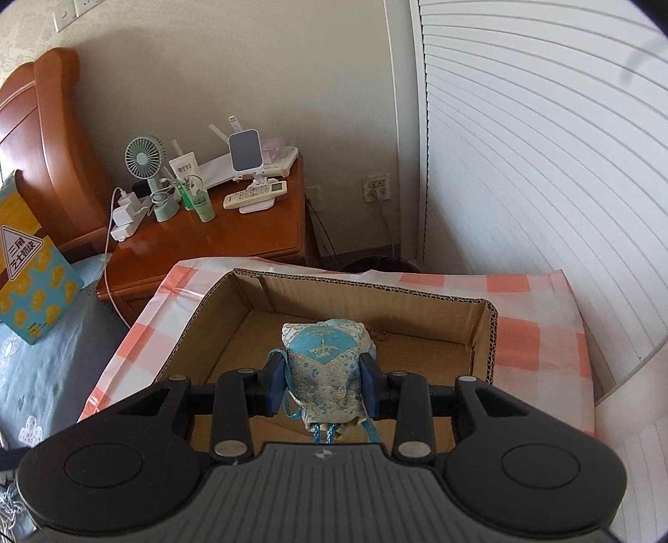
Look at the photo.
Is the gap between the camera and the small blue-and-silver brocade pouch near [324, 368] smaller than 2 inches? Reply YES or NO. NO
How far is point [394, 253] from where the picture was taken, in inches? Estimated at 42.3 inches.
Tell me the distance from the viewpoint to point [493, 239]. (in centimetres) The camera is 50.4 centimetres from point [493, 239].
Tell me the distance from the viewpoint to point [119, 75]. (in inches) It's 20.4 inches away.
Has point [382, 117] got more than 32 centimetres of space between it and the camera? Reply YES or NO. YES
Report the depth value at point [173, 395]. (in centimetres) The depth is 8.0 centimetres.
